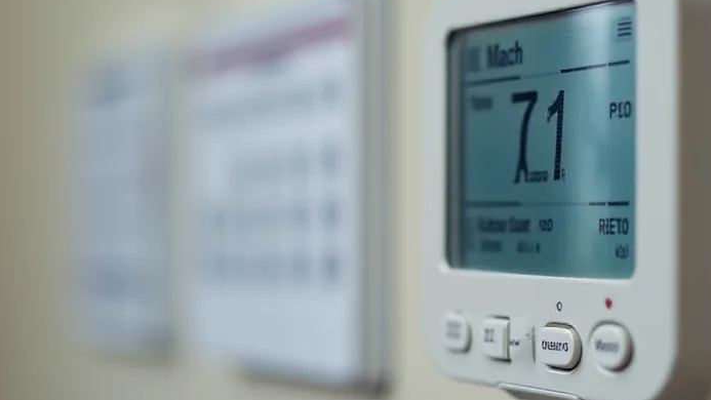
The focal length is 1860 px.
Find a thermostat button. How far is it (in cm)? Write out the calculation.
Position in the image: (611, 346)
Endpoints: (602, 324), (621, 368)
Size in the image = √((621 − 602)² + (368 − 324)²) = 48 px
Physical size ≈ 1.1 cm
Depth = focal length × physical size ÷ size in the image = 1860 × 1.1 ÷ 48 = 42.6 cm
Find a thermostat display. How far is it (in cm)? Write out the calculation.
Position in the image: (545, 144)
Endpoints: (537, 273), (557, 12)
Size in the image = √((557 − 537)² + (273 − 12)²) = 262 px
Physical size ≈ 6.6 cm
Depth = focal length × physical size ÷ size in the image = 1860 × 6.6 ÷ 262 = 46.9 cm
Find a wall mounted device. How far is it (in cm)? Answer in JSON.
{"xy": [602, 178], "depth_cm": 45.4}
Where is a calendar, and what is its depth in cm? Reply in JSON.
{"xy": [291, 187], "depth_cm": 62.0}
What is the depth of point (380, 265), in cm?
57.6
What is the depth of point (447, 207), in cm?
50.7
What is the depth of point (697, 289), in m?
0.428
